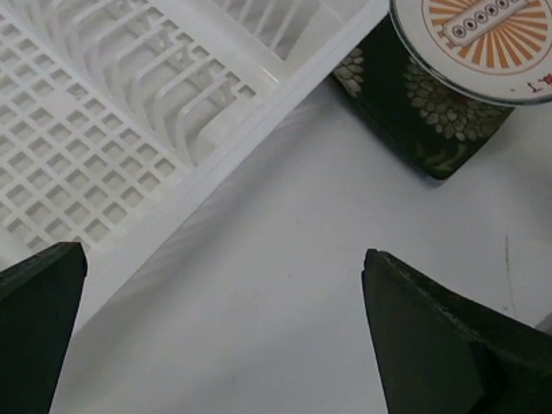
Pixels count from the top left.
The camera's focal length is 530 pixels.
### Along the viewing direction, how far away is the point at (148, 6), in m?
0.50

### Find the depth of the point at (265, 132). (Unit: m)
0.32

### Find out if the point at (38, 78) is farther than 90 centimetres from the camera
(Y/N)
N

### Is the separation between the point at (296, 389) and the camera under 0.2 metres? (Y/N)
N

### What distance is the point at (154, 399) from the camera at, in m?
0.37

